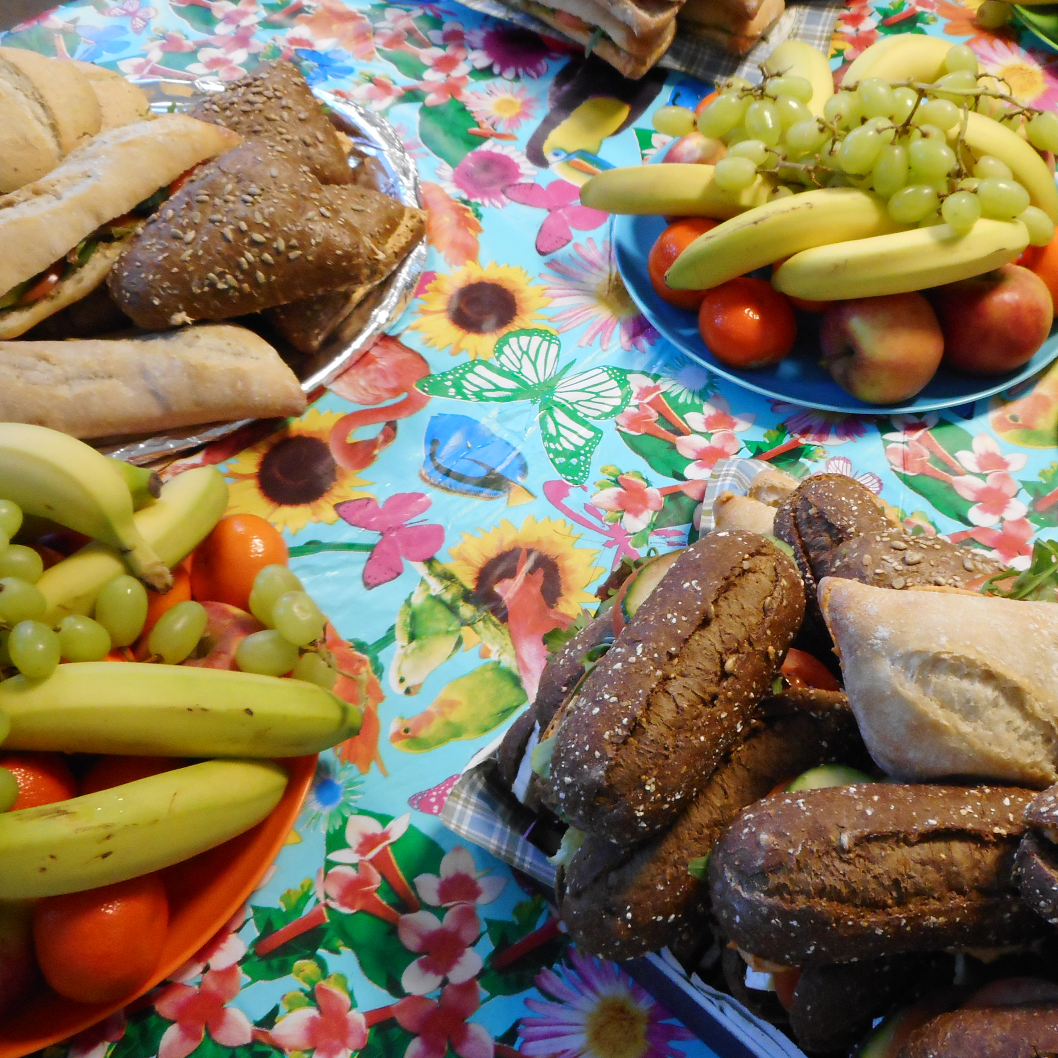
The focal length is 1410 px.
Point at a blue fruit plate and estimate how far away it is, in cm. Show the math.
Pixel: (805, 352)
Edge pixels: (636, 306), (1046, 367)
Apparent span = √((1046 − 636)² + (367 − 306)²) = 415 px
Real span ≈ 22.4 cm
Distance = focal length × real span ÷ apparent span = 1410 × 22.4 ÷ 415 = 76.1 cm
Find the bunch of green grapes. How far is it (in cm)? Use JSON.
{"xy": [881, 141], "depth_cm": 72.8}
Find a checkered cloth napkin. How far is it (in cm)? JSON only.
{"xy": [678, 55], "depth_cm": 93.8}
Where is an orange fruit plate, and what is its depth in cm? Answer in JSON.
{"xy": [64, 1018], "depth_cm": 51.8}
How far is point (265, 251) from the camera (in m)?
0.71
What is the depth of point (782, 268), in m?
0.73
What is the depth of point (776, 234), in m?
0.72
